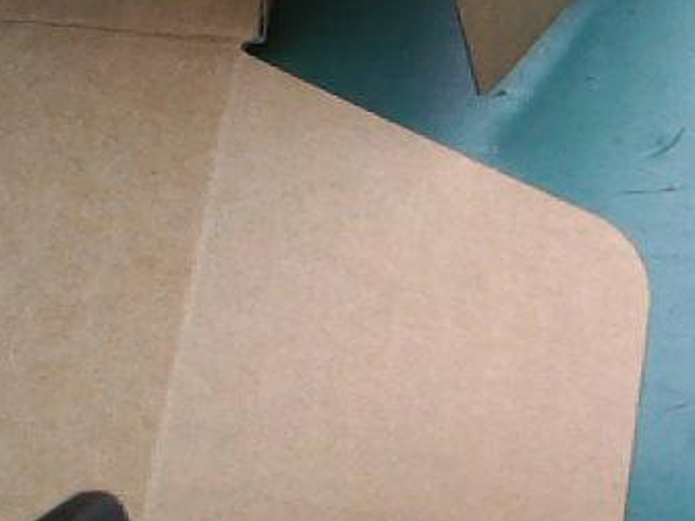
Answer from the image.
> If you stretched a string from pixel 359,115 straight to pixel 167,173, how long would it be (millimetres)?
46 millimetres
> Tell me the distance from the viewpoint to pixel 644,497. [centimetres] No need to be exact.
20 centimetres
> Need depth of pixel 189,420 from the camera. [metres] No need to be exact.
0.23 metres
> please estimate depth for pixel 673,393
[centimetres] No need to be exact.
21 centimetres
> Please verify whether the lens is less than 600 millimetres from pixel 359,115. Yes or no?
yes
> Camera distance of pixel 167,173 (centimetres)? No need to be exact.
24 centimetres
